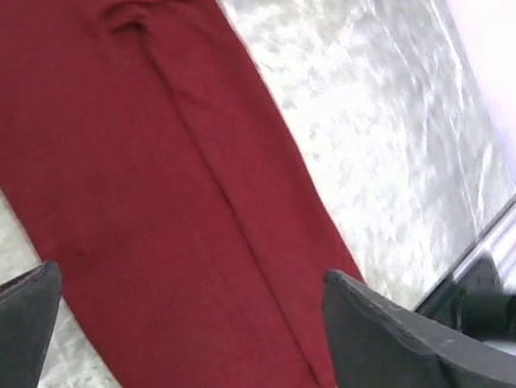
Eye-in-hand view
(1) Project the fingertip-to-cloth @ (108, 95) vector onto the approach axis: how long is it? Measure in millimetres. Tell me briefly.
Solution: 202mm forward.
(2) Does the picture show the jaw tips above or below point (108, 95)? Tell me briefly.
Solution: In the picture, the jaw tips are below point (108, 95).
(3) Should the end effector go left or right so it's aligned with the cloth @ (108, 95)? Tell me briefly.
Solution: Confirmed: left.
